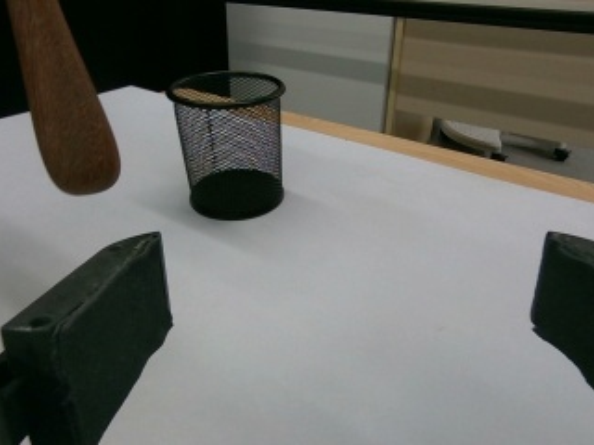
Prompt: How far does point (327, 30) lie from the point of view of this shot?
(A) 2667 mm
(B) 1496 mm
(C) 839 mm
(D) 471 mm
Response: (B)

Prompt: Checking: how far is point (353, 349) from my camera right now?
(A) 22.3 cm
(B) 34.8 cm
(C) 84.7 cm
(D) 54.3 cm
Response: (A)

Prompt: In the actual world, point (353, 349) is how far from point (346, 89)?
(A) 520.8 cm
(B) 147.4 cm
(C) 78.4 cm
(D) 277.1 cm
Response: (B)

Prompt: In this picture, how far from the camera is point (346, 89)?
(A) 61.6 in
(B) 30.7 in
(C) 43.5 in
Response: (A)

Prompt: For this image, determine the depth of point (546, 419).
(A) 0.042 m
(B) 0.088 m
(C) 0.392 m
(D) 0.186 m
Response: (D)

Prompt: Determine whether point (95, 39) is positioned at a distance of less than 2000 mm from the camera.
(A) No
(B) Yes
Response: (B)

